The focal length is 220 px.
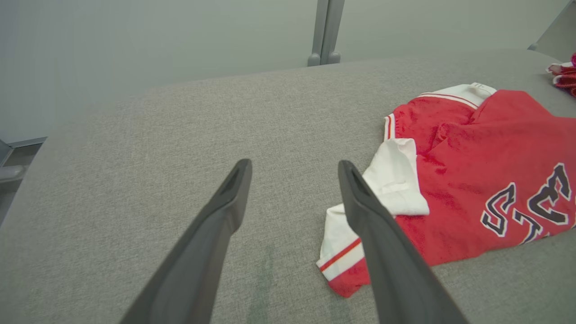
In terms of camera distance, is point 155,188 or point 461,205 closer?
point 461,205

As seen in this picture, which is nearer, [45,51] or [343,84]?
[343,84]

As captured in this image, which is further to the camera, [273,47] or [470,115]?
[273,47]

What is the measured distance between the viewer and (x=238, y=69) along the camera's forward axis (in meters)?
0.66

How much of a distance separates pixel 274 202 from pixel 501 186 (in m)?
0.23

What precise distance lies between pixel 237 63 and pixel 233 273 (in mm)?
603

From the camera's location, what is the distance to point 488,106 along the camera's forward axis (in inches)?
10.44

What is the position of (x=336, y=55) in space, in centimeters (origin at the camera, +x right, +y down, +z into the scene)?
(16.1, -32.3, 71.2)

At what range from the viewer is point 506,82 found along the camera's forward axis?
15.12 inches

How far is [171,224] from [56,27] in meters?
0.60

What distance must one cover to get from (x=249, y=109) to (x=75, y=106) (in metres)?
0.64

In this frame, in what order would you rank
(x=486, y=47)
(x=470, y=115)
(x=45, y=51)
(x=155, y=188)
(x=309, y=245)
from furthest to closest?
(x=486, y=47), (x=45, y=51), (x=470, y=115), (x=155, y=188), (x=309, y=245)

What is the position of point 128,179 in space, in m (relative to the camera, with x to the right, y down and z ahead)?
(-0.171, 0.026, 0.233)

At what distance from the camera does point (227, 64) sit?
638 millimetres

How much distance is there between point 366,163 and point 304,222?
0.328 ft

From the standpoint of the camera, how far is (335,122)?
29.0 cm

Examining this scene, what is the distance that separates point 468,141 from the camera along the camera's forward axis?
0.24 meters

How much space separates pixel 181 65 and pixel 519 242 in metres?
0.74

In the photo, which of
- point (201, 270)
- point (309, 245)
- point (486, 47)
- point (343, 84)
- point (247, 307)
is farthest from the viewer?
point (486, 47)

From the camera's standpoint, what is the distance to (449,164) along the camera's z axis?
0.23 metres

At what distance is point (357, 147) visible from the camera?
0.26 meters

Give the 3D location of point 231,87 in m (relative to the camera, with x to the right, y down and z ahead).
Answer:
(-0.090, -0.108, 0.351)

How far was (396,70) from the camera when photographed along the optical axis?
0.39m
